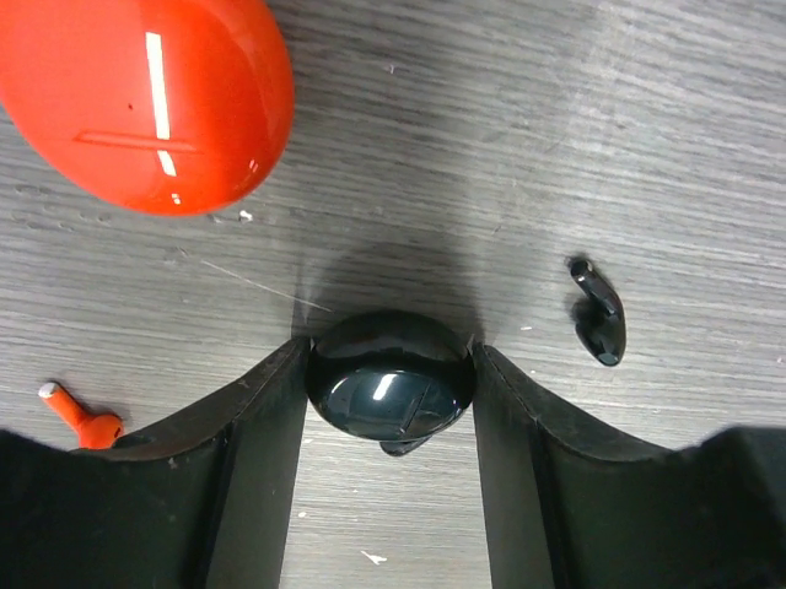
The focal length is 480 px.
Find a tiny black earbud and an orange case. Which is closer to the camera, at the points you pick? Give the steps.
Tiny black earbud: at (598, 315), depth ~ 13.6 cm
Orange case: at (156, 101), depth ~ 7.6 cm
Compare the depths: 7.6 < 13.6
Closer to the camera: orange case
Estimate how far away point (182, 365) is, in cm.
15.2
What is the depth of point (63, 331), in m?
0.141
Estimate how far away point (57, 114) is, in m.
0.078
